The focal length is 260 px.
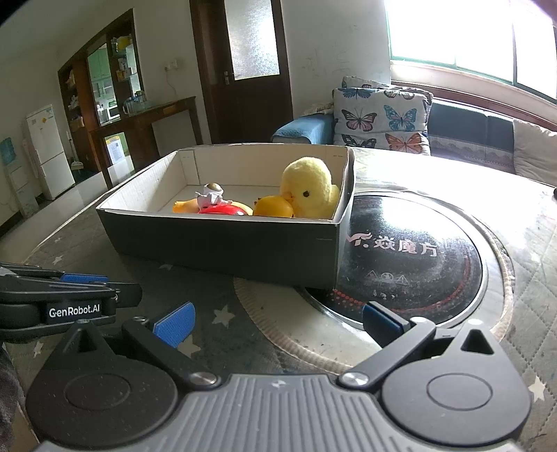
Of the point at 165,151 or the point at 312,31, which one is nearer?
the point at 312,31

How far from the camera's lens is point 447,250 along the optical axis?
9.59 inches

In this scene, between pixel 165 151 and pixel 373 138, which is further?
pixel 165 151

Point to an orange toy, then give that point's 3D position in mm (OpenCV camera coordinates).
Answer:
(273, 207), at (-3, -26, 202)

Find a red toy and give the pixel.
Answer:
(223, 209)

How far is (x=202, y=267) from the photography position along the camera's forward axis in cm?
24.6

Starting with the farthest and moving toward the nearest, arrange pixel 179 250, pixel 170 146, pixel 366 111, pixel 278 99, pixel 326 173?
pixel 170 146, pixel 278 99, pixel 366 111, pixel 179 250, pixel 326 173

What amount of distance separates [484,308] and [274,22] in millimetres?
2165

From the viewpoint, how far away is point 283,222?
184 mm

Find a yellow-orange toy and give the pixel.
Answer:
[185, 207]

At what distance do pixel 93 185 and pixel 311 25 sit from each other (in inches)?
127.01

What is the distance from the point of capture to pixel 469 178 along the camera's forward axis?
0.379 m

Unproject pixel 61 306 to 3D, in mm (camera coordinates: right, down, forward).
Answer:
(-91, 28, 78)

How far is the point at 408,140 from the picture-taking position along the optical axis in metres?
1.278

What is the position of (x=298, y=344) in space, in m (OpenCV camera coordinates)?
(0.015, 0.076, 0.179)

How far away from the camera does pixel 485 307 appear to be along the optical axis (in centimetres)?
17.5

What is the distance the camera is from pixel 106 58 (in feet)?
7.701

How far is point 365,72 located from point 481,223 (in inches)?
67.78

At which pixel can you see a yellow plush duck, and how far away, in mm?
[310,186], 211 mm

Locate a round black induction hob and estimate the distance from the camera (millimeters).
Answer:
(411, 257), 242 millimeters

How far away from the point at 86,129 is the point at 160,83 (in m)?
1.959

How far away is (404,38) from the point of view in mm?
1631
